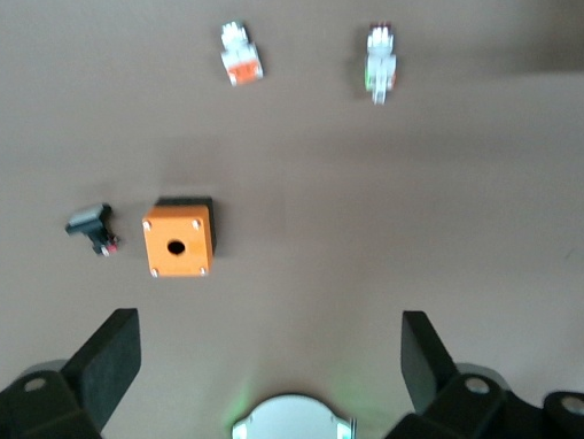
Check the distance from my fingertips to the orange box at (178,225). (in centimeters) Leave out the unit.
38.0
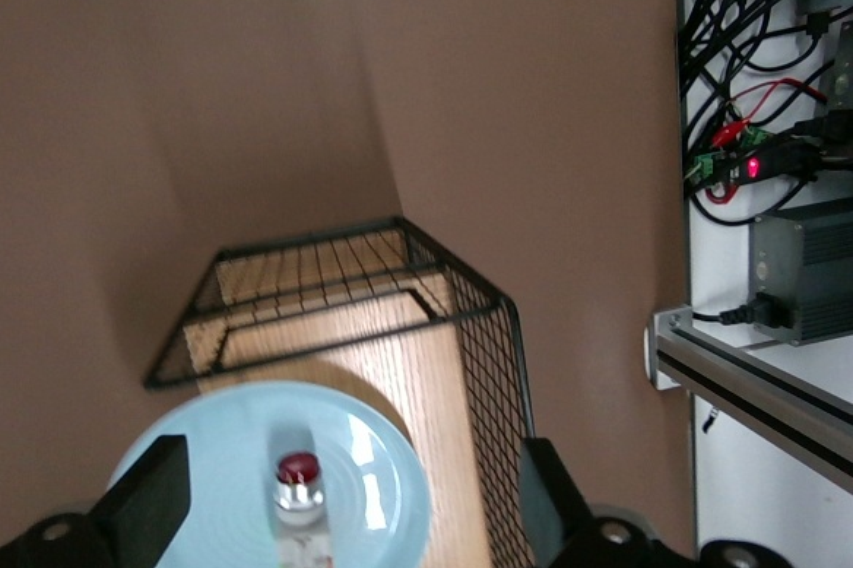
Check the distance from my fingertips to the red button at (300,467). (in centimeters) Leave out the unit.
18.2
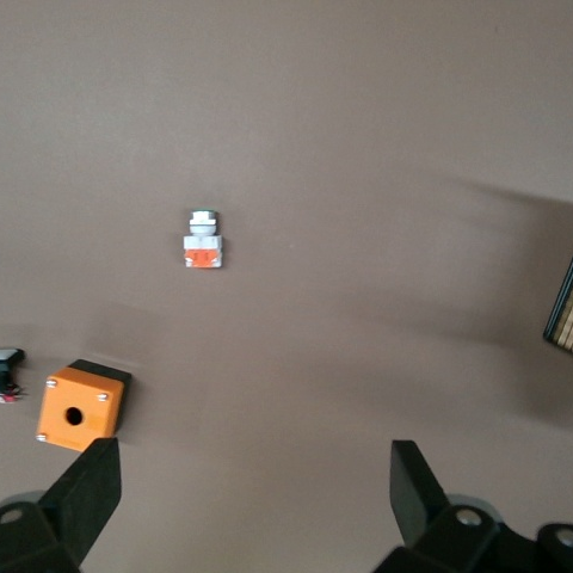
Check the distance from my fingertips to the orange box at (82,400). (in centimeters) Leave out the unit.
39.9
